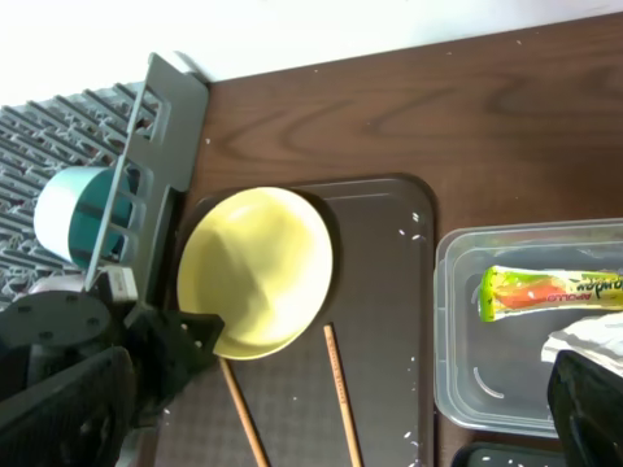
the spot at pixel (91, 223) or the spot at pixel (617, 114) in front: The spot at pixel (617, 114)
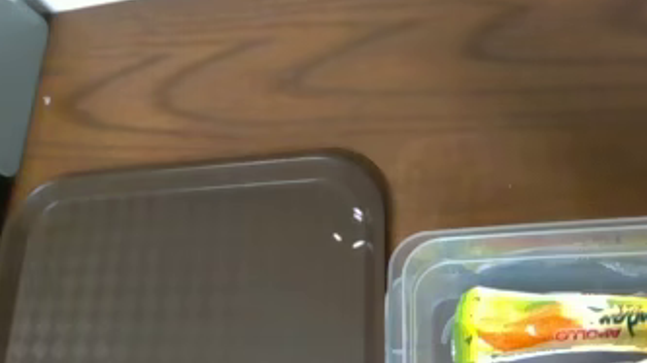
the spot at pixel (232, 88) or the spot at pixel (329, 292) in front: The spot at pixel (329, 292)
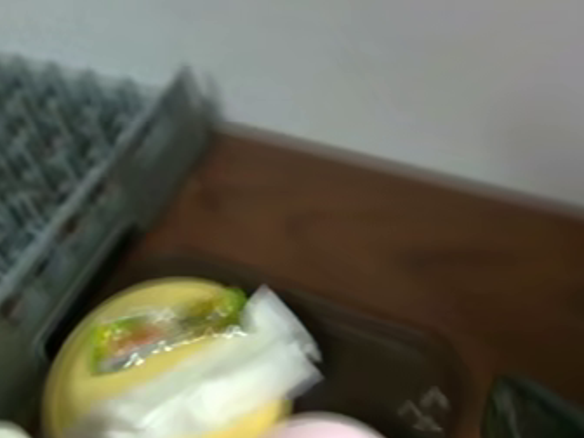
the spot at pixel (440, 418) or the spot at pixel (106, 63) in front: The spot at pixel (440, 418)
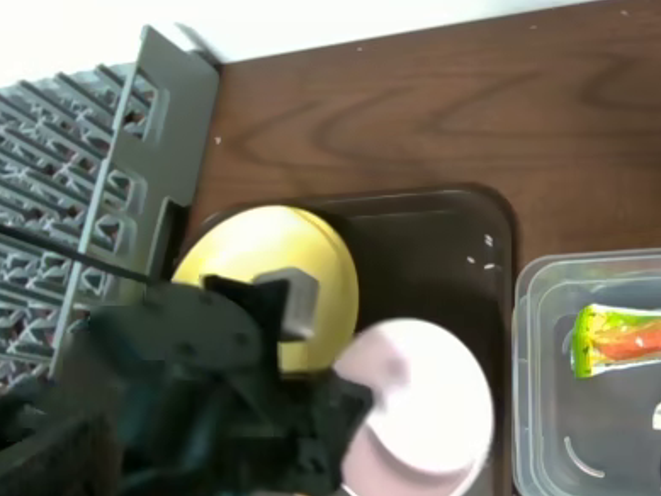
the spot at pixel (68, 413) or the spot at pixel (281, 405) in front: The spot at pixel (68, 413)
